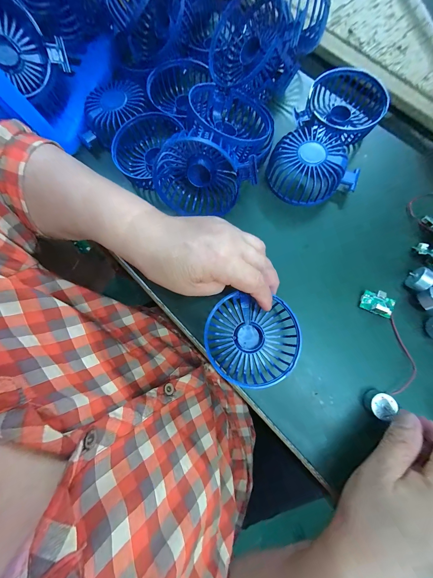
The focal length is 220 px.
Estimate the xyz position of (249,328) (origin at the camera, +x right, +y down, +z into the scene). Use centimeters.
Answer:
(3.5, 4.3, 23.8)

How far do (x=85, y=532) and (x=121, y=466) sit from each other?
41mm

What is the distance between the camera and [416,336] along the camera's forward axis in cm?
23.8

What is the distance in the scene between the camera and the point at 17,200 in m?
0.217

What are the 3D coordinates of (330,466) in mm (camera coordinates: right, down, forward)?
(108, 169, 209)

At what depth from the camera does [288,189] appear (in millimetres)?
261

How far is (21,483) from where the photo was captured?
0.134 m

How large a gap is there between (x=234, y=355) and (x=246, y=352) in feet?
0.044

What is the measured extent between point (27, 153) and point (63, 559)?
30.1 centimetres

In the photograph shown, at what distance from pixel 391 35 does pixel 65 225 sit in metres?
0.468

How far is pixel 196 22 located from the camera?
1.074 ft

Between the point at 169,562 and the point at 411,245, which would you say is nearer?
the point at 169,562

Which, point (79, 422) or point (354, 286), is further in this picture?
point (354, 286)

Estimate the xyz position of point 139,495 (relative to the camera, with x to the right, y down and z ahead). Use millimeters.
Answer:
(-58, 156, 166)

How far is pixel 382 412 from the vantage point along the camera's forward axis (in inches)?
8.09

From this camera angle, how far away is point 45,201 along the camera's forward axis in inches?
8.41

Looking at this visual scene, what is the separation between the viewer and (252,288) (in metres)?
0.184

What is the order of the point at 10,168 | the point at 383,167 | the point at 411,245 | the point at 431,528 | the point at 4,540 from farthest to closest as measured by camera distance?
1. the point at 383,167
2. the point at 411,245
3. the point at 10,168
4. the point at 431,528
5. the point at 4,540

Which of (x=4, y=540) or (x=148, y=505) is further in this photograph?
(x=148, y=505)

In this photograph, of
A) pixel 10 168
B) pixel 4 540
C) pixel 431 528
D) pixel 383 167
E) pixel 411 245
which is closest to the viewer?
pixel 4 540

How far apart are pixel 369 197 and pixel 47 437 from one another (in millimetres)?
390

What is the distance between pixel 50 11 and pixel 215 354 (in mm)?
428

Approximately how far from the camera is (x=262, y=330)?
0.779 ft
